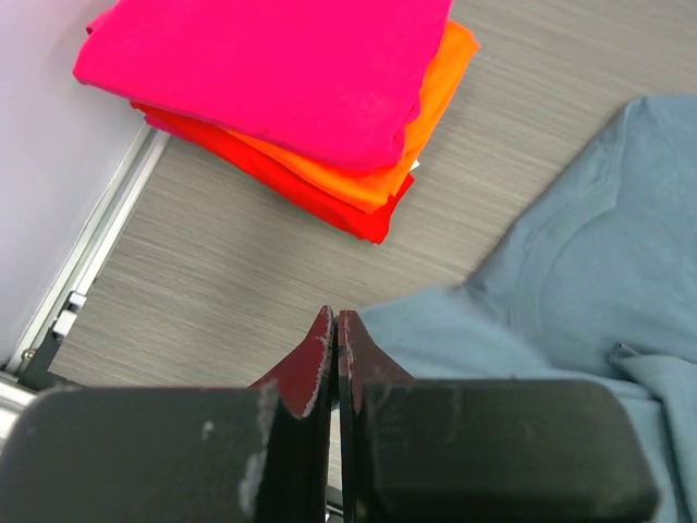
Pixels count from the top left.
[request] If you measured straight from the orange t-shirt located at x=440, y=75 to the surface at x=88, y=205 with a ruler, what would you get (centimetres)? Answer in JSON.
[reply] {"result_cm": 35.6}
[request] Work out how far the surface at x=88, y=205 is from the camera's viewpoint. Measure in centimetres. Answer in JSON.
[reply] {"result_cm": 42.2}
[request] The surface at x=48, y=59 is how far from the camera (centimetres)? Answer in JSON.
[reply] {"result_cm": 32.7}
[request] the camera and the surface at x=439, y=324 less than 77 cm apart? Answer in JSON.
[reply] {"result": true}
